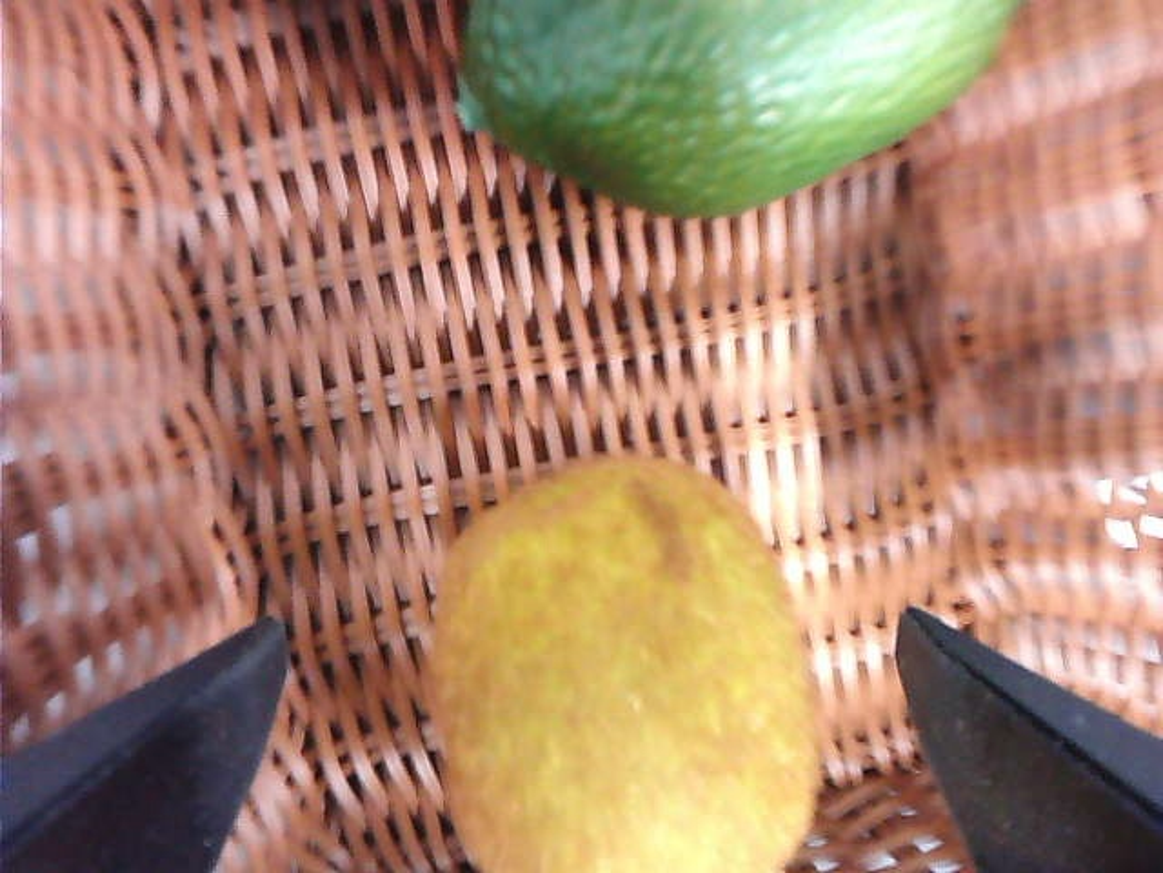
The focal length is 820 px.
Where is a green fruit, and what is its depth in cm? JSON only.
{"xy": [727, 93], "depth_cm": 10.4}
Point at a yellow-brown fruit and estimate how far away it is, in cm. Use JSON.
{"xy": [627, 675], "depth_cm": 10.6}
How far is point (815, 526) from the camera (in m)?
0.156
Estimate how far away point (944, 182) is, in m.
0.143
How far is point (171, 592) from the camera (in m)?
0.133
